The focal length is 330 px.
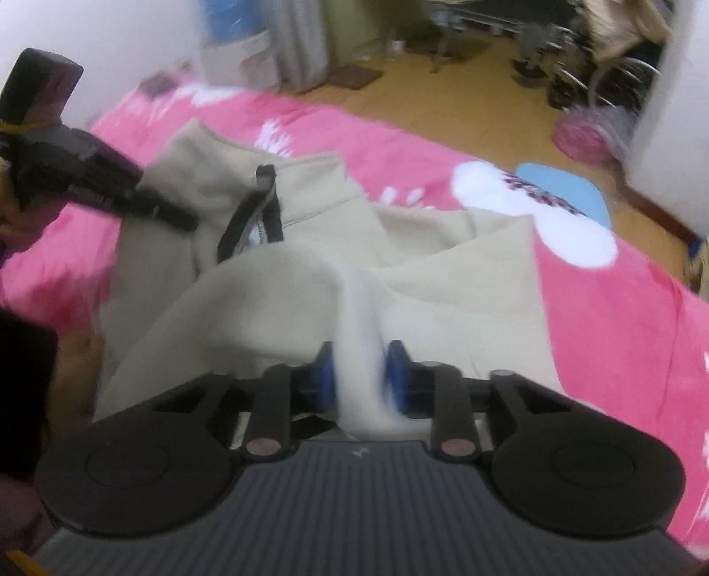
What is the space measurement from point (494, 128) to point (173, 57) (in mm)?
1499

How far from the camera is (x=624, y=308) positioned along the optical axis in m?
0.25

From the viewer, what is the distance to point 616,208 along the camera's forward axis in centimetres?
93.1

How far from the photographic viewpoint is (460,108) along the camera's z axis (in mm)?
1292

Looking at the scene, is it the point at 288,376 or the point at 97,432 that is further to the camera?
the point at 288,376

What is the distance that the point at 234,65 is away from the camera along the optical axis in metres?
1.23

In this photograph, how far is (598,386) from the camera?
219mm

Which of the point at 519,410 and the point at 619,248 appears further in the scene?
the point at 619,248

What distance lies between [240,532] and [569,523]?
5.2 cm

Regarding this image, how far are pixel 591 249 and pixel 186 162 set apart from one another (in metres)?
0.39

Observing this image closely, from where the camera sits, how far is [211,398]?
0.07 meters

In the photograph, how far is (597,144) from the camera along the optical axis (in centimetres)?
97.0

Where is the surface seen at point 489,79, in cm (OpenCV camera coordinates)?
(70.6, -113.1, 146.0)

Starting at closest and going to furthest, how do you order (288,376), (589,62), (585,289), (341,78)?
1. (288,376)
2. (585,289)
3. (589,62)
4. (341,78)

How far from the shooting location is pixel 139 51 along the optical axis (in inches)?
36.67

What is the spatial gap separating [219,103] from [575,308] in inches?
25.58

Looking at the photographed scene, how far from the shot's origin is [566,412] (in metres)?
0.06

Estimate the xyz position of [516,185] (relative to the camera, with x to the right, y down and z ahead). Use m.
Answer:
(0.180, -0.116, 0.342)

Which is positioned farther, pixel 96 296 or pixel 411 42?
pixel 411 42

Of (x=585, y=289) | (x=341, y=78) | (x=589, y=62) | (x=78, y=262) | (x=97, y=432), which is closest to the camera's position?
(x=97, y=432)

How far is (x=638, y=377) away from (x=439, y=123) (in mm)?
1268

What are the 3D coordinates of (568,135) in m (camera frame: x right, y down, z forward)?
(0.852, -0.615, 1.060)

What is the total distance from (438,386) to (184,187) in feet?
0.74
